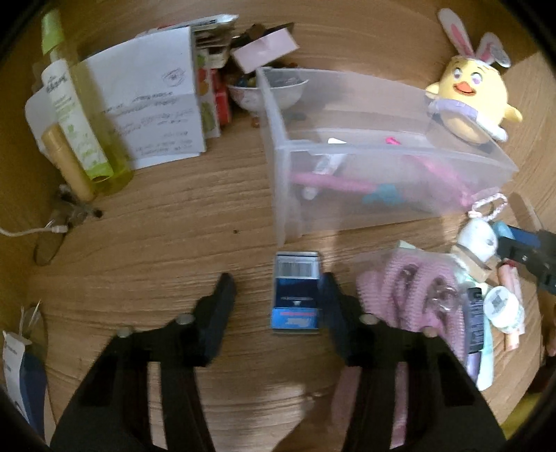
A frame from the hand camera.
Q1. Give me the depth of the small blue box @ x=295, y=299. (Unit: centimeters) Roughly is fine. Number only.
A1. 12

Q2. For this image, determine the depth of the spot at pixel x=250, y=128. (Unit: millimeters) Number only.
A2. 239

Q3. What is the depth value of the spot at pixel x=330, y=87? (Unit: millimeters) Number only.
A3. 196

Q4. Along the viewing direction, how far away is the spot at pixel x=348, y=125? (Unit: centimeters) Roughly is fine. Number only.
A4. 24

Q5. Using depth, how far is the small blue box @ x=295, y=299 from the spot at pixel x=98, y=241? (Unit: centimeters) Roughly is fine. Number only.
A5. 18

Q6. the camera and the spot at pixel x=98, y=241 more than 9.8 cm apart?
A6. yes

